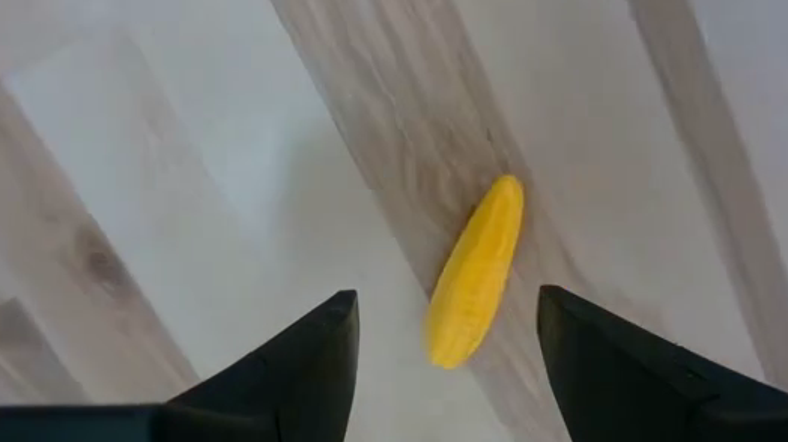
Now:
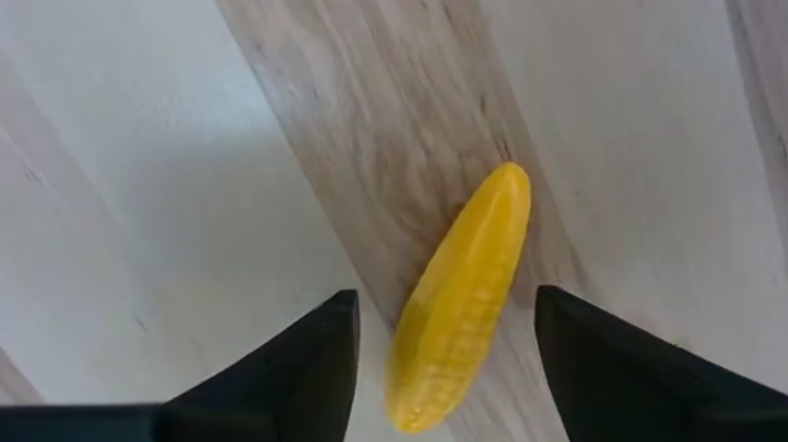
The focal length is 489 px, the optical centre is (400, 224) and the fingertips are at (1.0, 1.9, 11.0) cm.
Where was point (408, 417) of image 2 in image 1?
[441, 355]
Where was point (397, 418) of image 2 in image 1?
[433, 355]
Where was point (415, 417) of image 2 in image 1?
[446, 355]
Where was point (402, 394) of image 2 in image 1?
[436, 338]
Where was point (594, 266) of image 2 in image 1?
[577, 249]
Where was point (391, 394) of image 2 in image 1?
[429, 338]
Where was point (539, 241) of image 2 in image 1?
[532, 228]
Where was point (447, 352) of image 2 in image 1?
[468, 308]
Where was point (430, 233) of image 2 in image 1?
[454, 226]
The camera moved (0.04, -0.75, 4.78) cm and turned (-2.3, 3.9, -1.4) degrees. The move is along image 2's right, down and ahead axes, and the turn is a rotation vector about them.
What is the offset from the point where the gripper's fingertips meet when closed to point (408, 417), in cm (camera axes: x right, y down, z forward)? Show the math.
In image 1: (441, 355)
Lens distortion: small
Without the rotation = (441, 355) rotated by (2.3, -3.9, 1.4) degrees = (404, 334)
Parallax in y = 334 - 417 = -83 px
Pixels from centre = 334 - 224 = 110 px
Depth = (focal length * move down - pixels from centre * move ahead) / parallax = (489 * (-0.75) - 110 * 4.78) / (-83) = (-366.75 - 525.8) / (-83) = -892.55 / (-83) = 10.8 cm
Right of the camera = (x - centre x) * depth / focal length = (408 - 400) * 10.8 / 489 = 0.2 cm
Down from the camera = (y - centre y) * depth / focal length = (417 - 224) * 10.8 / 489 = 4.3 cm
From the fingertips = (right, down, depth) - fingertips = (0.2, 4.3, 10.8) - (1.0, 1.9, 11.0) = (-0.8, 2.4, -0.2) cm
Between the fingers? no
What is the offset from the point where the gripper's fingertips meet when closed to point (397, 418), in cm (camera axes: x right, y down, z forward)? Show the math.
In image 1: (433, 355)
Lens distortion: small
Without the rotation = (433, 355) rotated by (2.3, -3.9, 1.4) degrees = (397, 334)
Parallax in y = 334 - 418 = -84 px
Pixels from centre = 334 - 224 = 110 px
Depth = (focal length * move down - pixels from centre * move ahead) / parallax = (489 * (-0.75) - 110 * 4.78) / (-84) = (-366.75 - 525.8) / (-84) = -892.55 / (-84) = 10.6 cm
Right of the camera = (x - centre x) * depth / focal length = (397 - 400) * 10.6 / 489 = -0.1 cm
Down from the camera = (y - centre y) * depth / focal length = (418 - 224) * 10.6 / 489 = 4.2 cm
From the fingertips = (right, down, depth) - fingertips = (-0.1, 4.2, 10.6) - (1.0, 1.9, 11.0) = (-1.1, 2.3, -0.4) cm
Between the fingers? no
